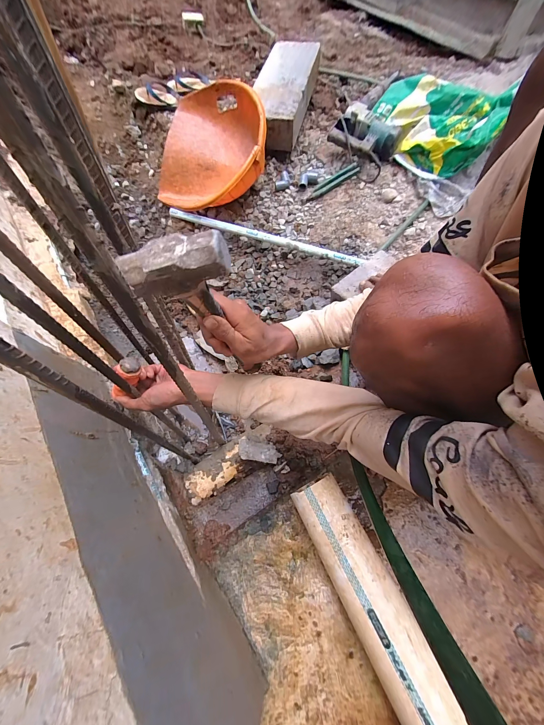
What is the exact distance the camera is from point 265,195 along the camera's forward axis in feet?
3.188

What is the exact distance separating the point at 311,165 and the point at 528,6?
1185 millimetres

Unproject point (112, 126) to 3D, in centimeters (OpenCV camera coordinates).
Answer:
(-72.3, -107.0, 115.2)

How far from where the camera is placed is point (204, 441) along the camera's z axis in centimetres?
73.0

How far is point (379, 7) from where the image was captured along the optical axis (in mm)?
1630

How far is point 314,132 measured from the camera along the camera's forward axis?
1064mm

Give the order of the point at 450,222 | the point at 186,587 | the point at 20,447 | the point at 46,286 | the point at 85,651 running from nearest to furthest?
the point at 85,651, the point at 20,447, the point at 46,286, the point at 450,222, the point at 186,587

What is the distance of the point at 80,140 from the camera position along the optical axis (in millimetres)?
221

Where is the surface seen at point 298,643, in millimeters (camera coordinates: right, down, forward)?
(43, 459, 415)

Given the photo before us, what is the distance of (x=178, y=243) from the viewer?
220 millimetres

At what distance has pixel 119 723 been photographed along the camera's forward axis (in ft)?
0.596

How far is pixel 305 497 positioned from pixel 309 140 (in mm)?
1309

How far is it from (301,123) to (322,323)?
113.5cm

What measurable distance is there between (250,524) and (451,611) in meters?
0.380

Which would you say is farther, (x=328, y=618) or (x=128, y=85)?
(x=128, y=85)

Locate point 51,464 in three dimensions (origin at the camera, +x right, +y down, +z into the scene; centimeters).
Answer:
(-23.3, 10.8, 26.8)

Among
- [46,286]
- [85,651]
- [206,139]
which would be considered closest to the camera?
[85,651]

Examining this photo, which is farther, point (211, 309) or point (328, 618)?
point (328, 618)

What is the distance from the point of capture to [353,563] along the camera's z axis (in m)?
0.395

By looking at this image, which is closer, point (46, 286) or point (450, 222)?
point (46, 286)

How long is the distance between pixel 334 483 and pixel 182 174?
1.114 meters

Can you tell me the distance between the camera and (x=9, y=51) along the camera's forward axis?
0.480 ft

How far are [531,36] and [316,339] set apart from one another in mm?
1962
